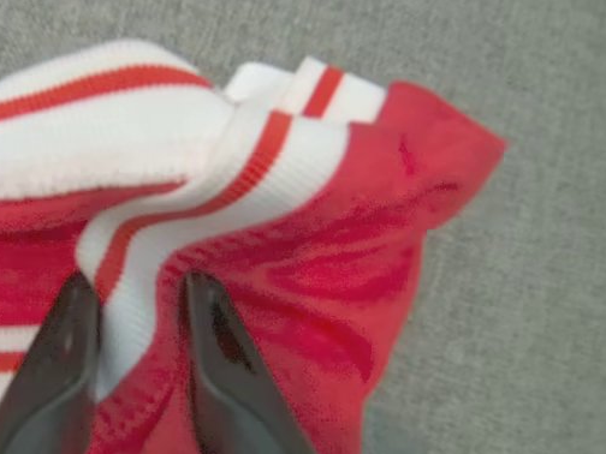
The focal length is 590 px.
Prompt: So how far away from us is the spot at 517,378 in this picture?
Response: About 13.0 cm

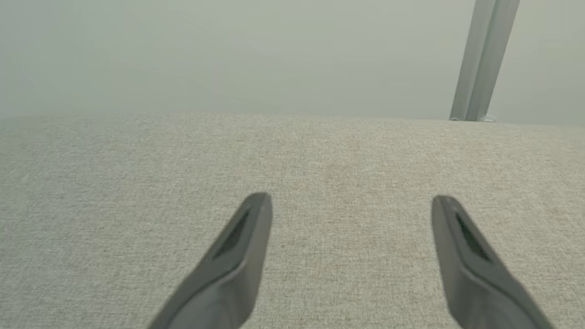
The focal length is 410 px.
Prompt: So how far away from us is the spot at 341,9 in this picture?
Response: About 64.5 cm

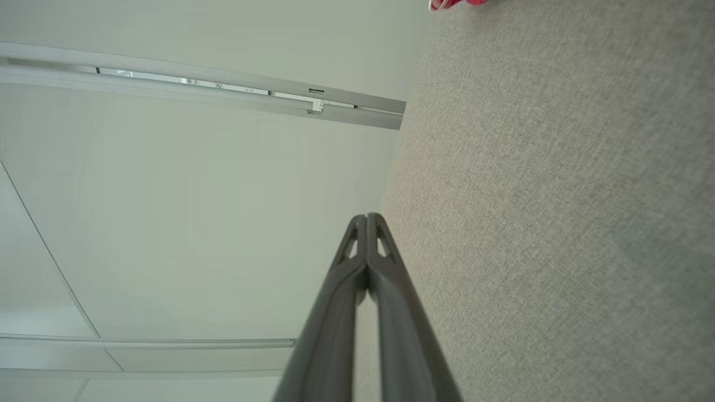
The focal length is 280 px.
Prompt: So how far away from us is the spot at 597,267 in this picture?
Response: About 12.0 cm

